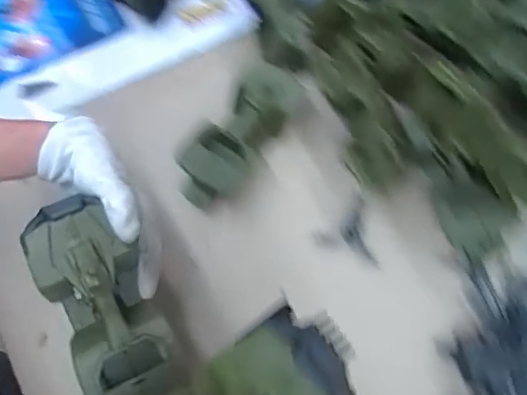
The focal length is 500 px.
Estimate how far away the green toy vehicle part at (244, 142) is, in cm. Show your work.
Edges: (284, 69), (189, 202)
Real size ≈ 19.1 cm
Size in the image = √((284 - 189)² + (202 - 69)²) = 163 px
Distance = focal length · real size / size in the image = 500 · 19.1 / 163 = 58.6 cm
